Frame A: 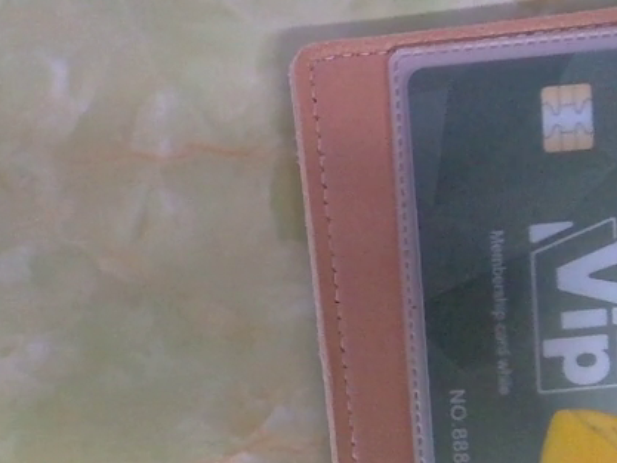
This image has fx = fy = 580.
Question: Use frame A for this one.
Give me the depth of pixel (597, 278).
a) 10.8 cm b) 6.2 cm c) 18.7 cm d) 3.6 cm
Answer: a

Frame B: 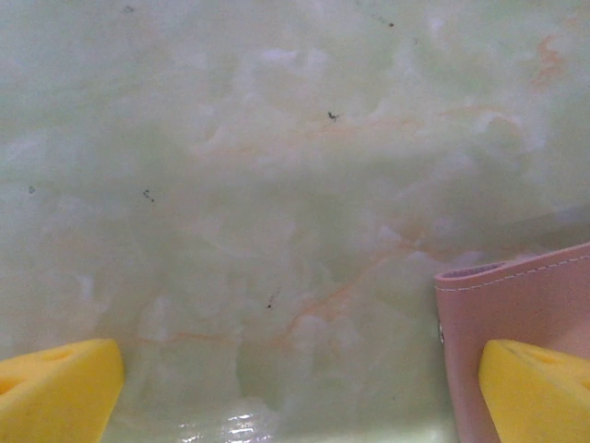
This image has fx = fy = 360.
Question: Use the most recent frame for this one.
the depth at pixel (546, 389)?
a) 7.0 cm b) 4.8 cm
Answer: a

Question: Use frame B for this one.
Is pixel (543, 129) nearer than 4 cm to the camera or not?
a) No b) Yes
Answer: a

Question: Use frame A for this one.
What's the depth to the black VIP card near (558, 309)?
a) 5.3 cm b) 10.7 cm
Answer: b

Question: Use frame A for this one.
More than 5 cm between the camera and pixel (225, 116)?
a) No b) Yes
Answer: b

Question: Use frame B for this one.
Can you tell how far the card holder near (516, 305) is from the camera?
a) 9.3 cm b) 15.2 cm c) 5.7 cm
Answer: a

